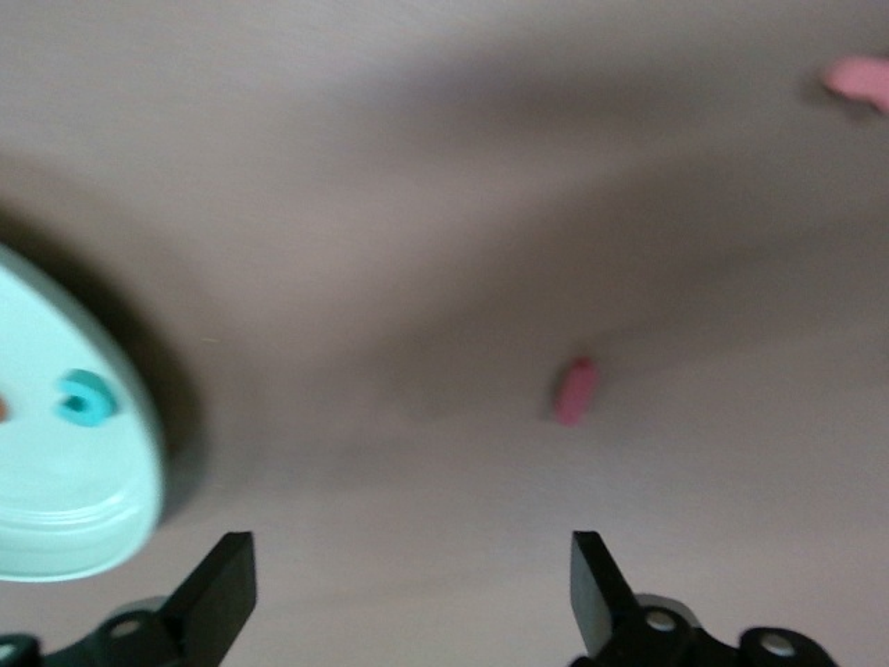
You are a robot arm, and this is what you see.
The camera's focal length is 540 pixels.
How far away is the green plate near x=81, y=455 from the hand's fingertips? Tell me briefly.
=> Looks like 173 millimetres.
